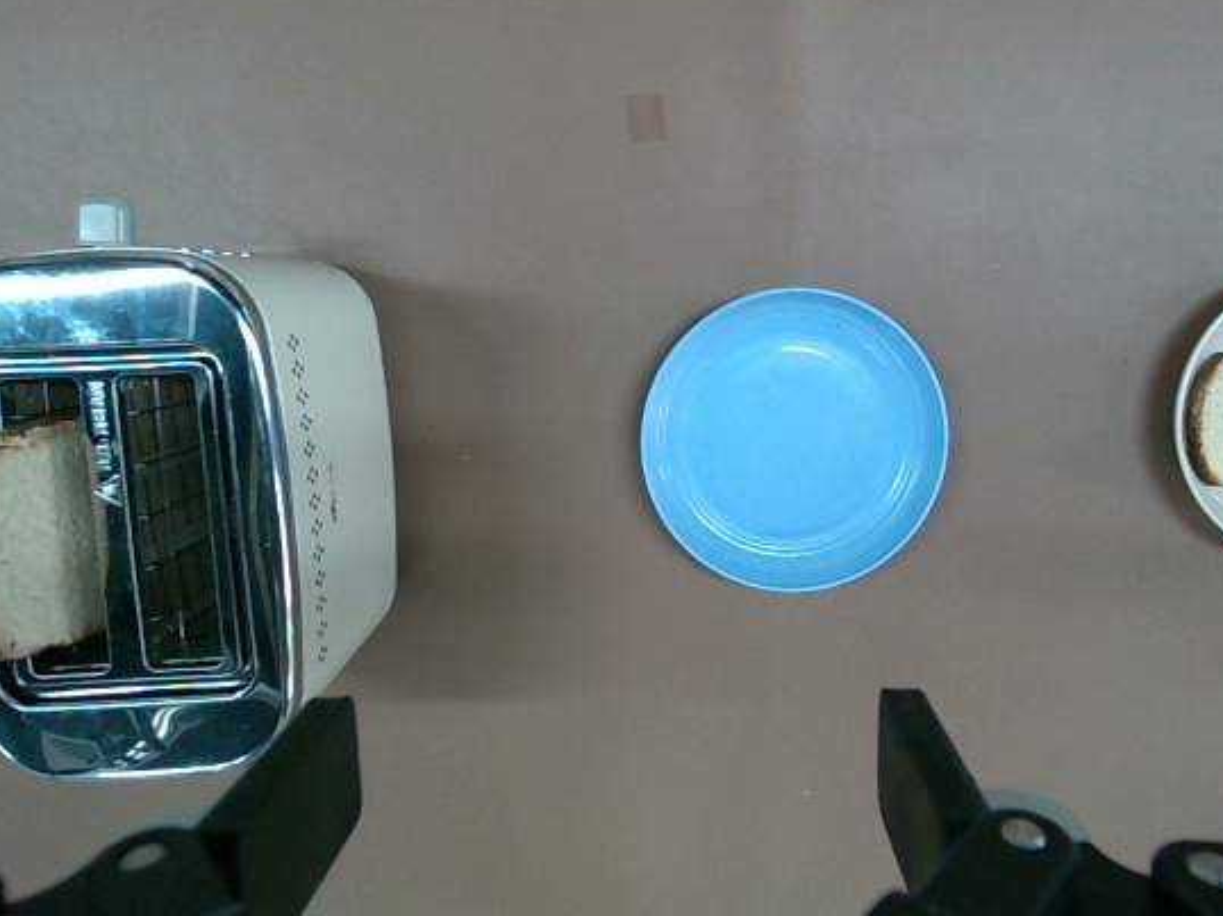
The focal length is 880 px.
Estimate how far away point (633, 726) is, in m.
0.606
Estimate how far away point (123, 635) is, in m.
0.407
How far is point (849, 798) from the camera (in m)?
0.617
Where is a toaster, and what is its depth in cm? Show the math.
Pixel: (221, 371)
Edge pixels: (154, 249), (193, 770)
Size in the image = sqrt((193 - 154)^2 + (770 - 249)^2) = 522 px
Real size: about 24.7 cm
Distance from the camera = focal length * real size / size in the image = 880 * 24.7 / 522 = 41.6 cm
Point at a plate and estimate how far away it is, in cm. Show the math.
Pixel: (796, 428)
Edge pixels: (642, 439), (946, 439)
Size in the image = 946 - 642 = 304 px
Real size: about 19.8 cm
Distance from the camera = focal length * real size / size in the image = 880 * 19.8 / 304 = 57.3 cm
